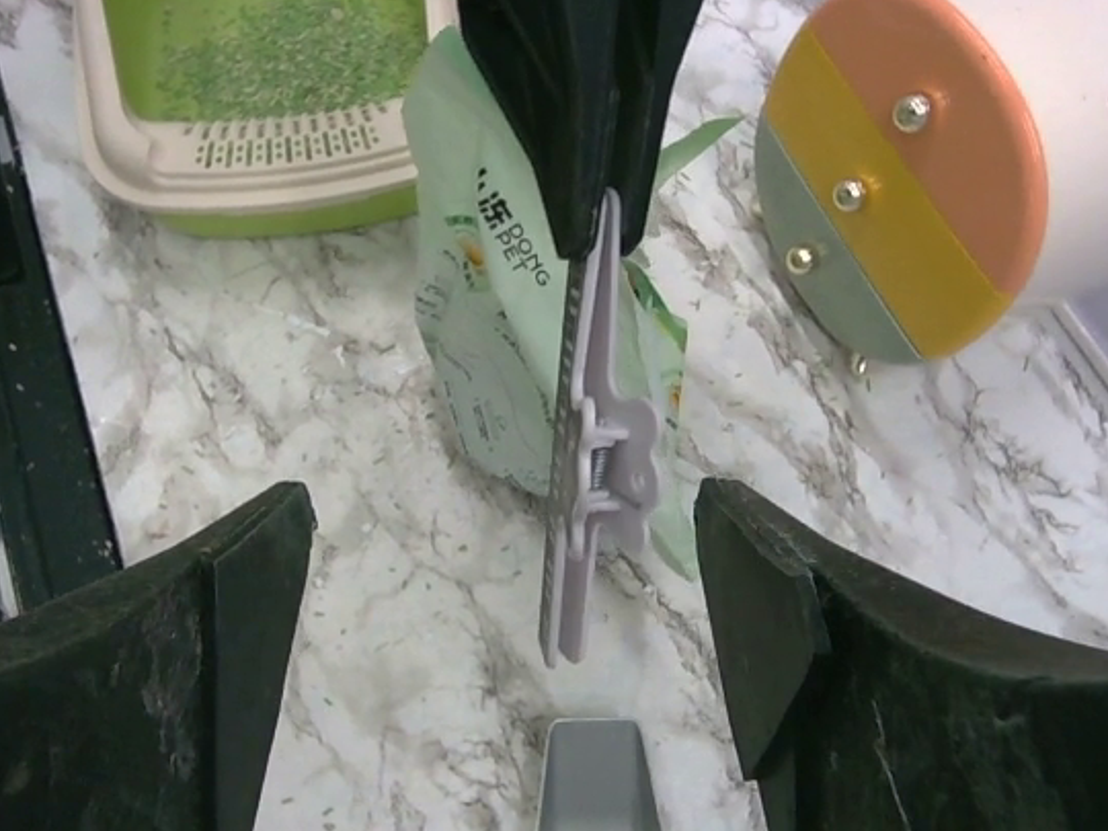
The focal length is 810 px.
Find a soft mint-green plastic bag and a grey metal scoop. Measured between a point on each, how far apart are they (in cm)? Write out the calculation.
Soft mint-green plastic bag: at (489, 300), depth ≈ 41.6 cm
Grey metal scoop: at (600, 827), depth ≈ 48.1 cm
Difference across the image ≈ 31.4 cm
Depth difference = 48.1 - 41.6 = 6.5 cm
Straight-line distance = √(difference across the image² + depth difference²) = √(31.4² + 6.5²) = 32.1 cm
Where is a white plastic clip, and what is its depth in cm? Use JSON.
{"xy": [604, 468], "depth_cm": 22.5}
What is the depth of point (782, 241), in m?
0.610
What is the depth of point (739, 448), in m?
0.585
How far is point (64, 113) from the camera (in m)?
0.651
